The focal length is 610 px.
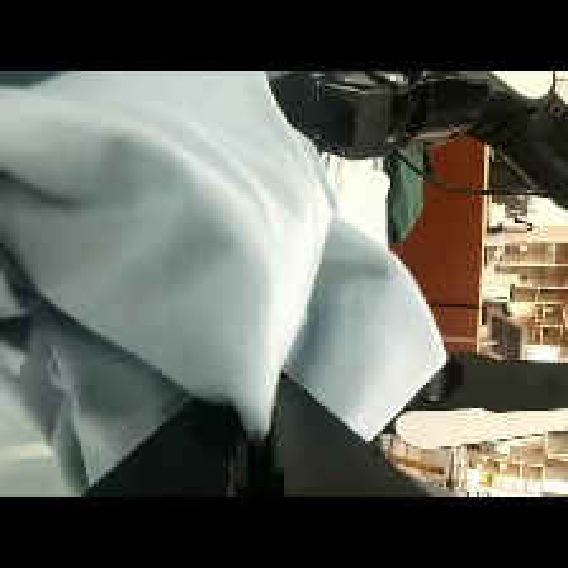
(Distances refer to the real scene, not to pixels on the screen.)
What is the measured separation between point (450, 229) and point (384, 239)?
0.271 metres

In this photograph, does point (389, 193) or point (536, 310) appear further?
point (536, 310)

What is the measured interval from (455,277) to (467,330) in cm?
10.5

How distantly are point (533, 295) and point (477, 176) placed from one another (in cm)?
183.4

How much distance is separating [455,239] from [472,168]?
133 millimetres

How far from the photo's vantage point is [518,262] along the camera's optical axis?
8.893ft

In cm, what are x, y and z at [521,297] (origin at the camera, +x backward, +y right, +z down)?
(-273.9, 115.5, 1.8)

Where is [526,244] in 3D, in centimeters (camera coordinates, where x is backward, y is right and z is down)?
(-269.3, 115.8, -21.8)

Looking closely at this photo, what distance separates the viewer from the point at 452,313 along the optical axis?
1.162 meters

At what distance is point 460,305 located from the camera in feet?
3.791

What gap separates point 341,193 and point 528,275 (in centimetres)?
227.5

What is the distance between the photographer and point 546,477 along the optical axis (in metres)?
2.687

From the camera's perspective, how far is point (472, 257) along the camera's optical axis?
1139 millimetres

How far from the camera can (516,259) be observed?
106.80 inches

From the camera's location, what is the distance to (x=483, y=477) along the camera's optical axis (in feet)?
8.978

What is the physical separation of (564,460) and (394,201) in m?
2.235

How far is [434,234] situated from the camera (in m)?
1.148

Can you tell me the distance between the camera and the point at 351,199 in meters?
0.754

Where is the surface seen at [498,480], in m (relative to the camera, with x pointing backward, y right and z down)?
(-2.726, 1.047, 0.837)
